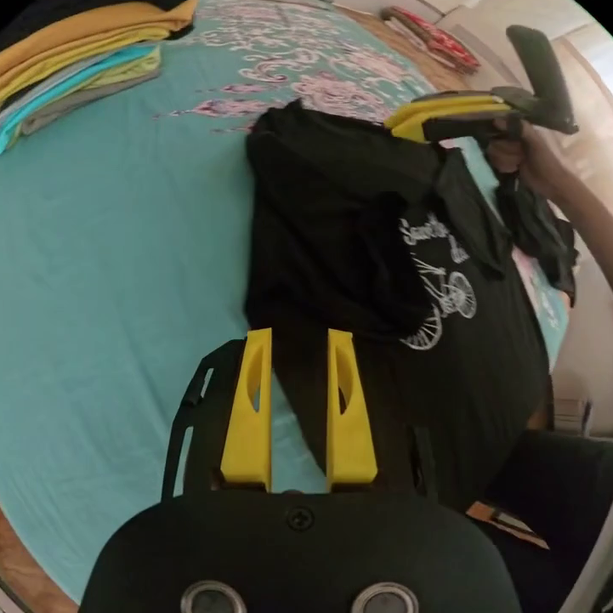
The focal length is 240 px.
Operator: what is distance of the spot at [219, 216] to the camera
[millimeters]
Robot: 211 millimeters
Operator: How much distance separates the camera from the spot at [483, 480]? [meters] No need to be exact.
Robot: 0.23 meters
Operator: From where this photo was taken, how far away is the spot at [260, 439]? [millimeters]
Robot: 66 millimeters
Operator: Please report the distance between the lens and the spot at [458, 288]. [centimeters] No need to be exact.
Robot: 29 centimeters
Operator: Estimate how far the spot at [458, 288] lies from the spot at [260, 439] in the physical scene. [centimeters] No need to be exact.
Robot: 33 centimeters
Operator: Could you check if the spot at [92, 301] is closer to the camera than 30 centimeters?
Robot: yep
